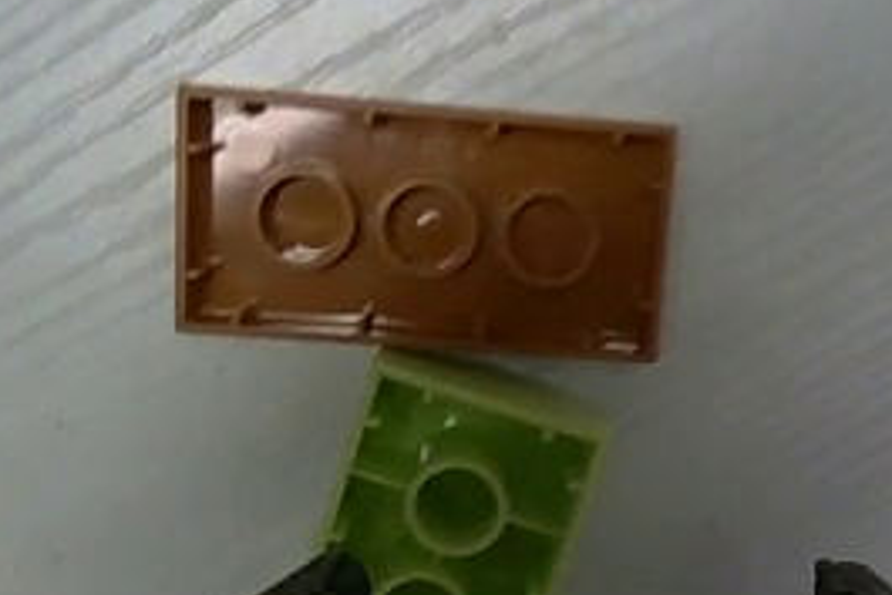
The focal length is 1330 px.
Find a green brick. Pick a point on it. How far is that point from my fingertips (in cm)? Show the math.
Where the fingertips would meet: pixel (586, 591), depth ≈ 14.9 cm
Green brick: pixel (469, 472), depth ≈ 17.4 cm
Ahead = object depth − fingertip depth = 17.4 − 14.9 = 2.5 cm
Right of the fingertips ≈ -1.6 cm
Down from the fingertips ≈ -1.3 cm
Straight-line distance = √(ahead² + right² + down²) = √(2.5² + (-1.6)² + (-1.3)²) = 3.2 cm
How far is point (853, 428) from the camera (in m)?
0.198
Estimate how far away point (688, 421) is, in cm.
19.5
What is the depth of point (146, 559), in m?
0.192
